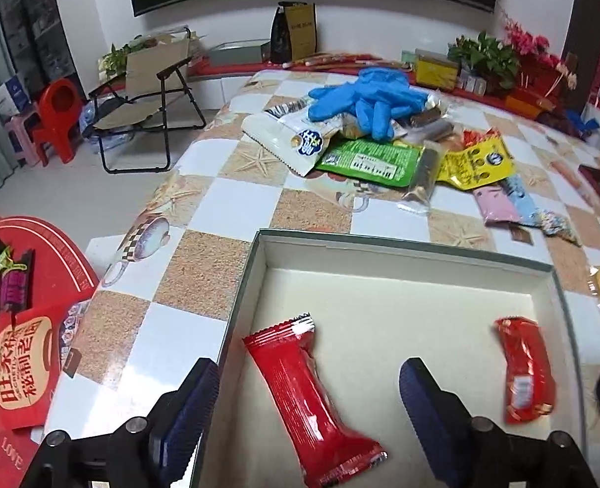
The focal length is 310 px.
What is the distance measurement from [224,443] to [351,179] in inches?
9.03

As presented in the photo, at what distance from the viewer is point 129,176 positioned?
1.278m

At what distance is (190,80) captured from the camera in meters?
1.312

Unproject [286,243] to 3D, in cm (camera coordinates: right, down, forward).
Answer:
(-0.8, -0.1, 18.9)

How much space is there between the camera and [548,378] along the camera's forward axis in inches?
4.69

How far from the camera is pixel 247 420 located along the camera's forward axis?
140 millimetres

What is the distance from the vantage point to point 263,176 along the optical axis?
0.891 ft

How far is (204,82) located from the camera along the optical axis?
131.7cm

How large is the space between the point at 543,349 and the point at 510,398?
0.124 ft

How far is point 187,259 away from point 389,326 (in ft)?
0.474

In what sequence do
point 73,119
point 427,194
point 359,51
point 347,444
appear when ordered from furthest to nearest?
point 73,119, point 359,51, point 427,194, point 347,444

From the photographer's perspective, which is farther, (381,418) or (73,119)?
(73,119)

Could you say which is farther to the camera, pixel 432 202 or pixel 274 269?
pixel 432 202

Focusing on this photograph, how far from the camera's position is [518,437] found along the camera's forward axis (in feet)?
0.186

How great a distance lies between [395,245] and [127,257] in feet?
0.637

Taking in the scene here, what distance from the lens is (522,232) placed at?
22.2cm

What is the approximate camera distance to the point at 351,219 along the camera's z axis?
0.236m

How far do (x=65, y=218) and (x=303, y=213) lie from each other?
4.773 ft

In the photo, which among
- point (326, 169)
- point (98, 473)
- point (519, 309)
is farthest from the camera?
point (326, 169)

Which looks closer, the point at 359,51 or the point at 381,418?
the point at 381,418

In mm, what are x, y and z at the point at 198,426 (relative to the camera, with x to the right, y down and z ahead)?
(-33, 56, 80)

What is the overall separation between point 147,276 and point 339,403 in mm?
154

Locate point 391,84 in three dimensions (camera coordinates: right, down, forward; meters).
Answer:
(0.123, -0.226, 0.371)
